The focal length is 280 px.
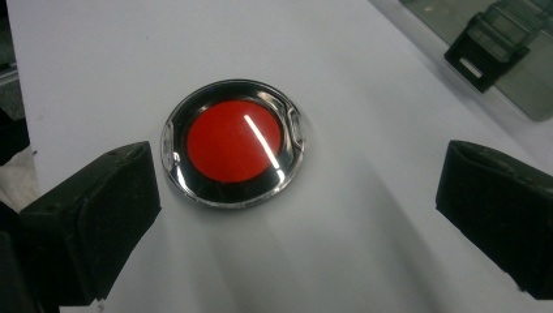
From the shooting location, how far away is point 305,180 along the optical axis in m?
0.120

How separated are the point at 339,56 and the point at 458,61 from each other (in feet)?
0.186

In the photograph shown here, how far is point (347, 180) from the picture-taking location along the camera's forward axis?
0.120 metres

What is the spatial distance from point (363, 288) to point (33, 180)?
0.821ft

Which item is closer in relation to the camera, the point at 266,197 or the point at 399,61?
the point at 266,197

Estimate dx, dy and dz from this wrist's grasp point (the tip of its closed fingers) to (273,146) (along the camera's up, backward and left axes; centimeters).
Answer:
(1.1, -0.8, 1.0)

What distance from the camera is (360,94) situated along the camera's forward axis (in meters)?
0.139

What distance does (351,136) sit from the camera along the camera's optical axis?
0.129m

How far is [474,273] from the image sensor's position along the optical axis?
0.103 metres

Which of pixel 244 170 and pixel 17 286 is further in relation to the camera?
pixel 244 170

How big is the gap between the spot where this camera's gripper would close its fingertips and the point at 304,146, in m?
0.016

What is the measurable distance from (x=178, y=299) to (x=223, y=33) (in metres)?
0.134

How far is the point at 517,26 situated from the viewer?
0.368 feet

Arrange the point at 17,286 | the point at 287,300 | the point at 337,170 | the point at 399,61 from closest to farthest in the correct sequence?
the point at 17,286, the point at 287,300, the point at 337,170, the point at 399,61

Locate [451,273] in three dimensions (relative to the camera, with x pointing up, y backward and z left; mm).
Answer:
(-43, -103, -65)

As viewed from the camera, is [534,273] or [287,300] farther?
[287,300]

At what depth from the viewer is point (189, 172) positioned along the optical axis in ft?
0.378

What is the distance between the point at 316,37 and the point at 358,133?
0.208ft

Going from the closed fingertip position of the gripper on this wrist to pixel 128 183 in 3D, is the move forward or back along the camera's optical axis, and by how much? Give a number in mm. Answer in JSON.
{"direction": "back", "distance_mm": 39}

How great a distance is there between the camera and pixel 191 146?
12.0 centimetres

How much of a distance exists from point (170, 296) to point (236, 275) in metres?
0.025

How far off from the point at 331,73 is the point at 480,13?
6.7 centimetres

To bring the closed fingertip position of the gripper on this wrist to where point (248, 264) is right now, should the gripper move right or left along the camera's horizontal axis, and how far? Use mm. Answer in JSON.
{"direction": "left", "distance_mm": 19}

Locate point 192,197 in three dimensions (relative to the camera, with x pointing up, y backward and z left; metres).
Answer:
(-0.016, -0.112, 0.033)

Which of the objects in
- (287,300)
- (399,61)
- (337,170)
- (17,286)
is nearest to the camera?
(17,286)

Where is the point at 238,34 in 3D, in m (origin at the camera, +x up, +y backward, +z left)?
(0.068, -0.158, 0.021)

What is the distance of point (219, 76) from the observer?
5.74 inches
